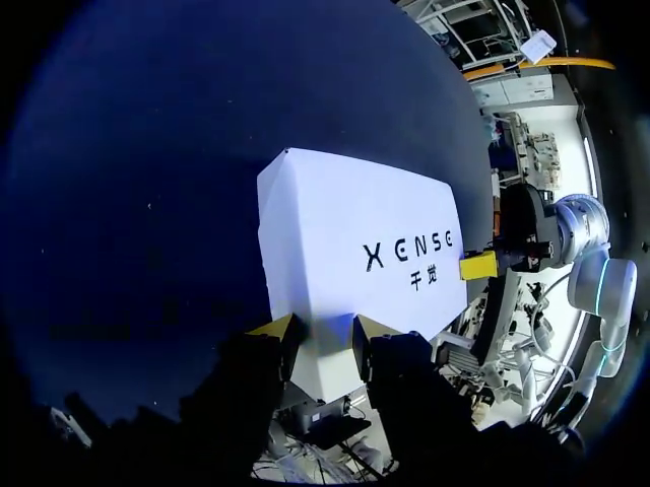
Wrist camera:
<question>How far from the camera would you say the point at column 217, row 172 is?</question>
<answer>11.5 cm or so.</answer>
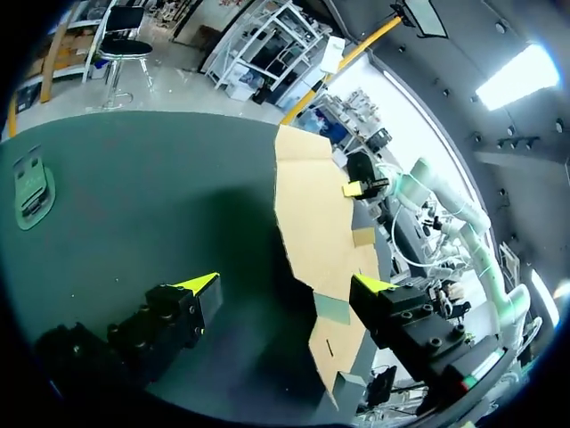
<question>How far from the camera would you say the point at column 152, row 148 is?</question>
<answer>23.2 cm or so.</answer>
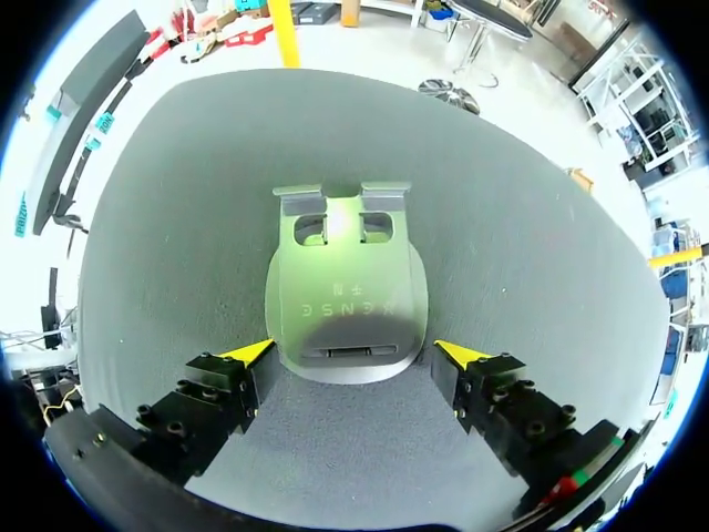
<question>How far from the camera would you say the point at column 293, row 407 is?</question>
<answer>10.7 cm or so.</answer>
